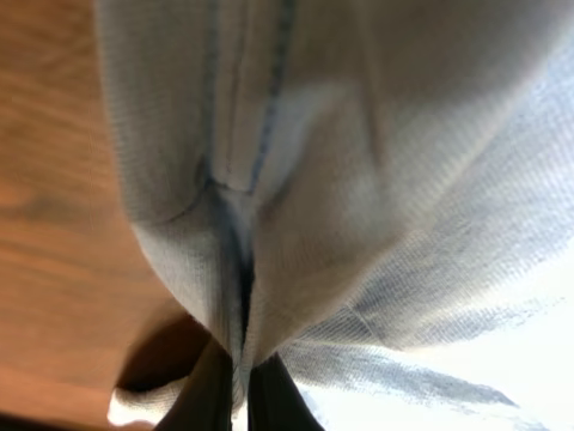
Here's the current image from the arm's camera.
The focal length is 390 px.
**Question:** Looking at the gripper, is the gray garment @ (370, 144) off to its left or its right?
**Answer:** right

